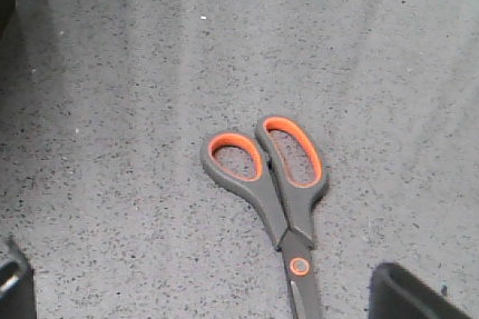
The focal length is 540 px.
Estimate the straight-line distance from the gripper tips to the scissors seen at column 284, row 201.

~21.6cm

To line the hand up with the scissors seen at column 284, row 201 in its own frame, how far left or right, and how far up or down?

right: 4.7cm; down: 7.3cm

